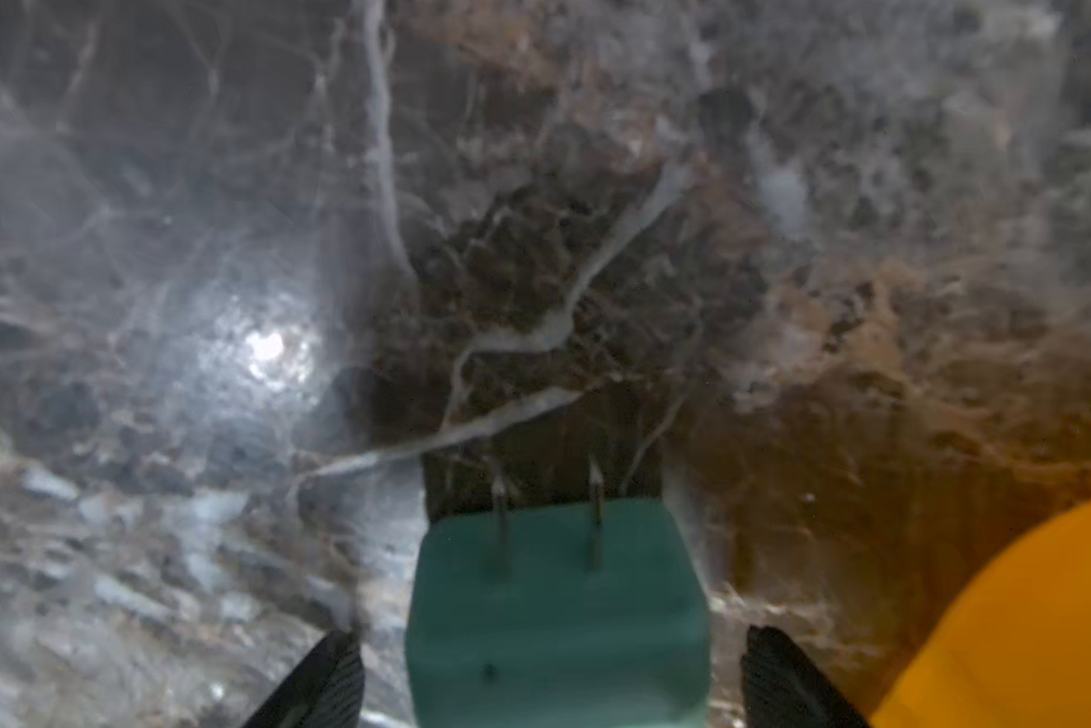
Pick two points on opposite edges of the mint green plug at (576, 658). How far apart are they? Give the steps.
True size ≈ 4.0 cm
Edges: (406, 658), (710, 658)
Size in the image = 710 − 406 = 304 px
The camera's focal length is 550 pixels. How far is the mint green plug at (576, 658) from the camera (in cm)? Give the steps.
Distance from the camera = focal length × true size / size in the image = 550 × 4.0 / 304 = 7.2 cm
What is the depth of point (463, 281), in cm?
7.8
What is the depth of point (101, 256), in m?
0.074
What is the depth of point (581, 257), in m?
0.079
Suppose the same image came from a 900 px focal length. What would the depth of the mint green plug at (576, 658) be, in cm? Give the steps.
Distance from the camera = focal length × true size / size in the image = 900 × 4.0 / 304 = 11.8 cm
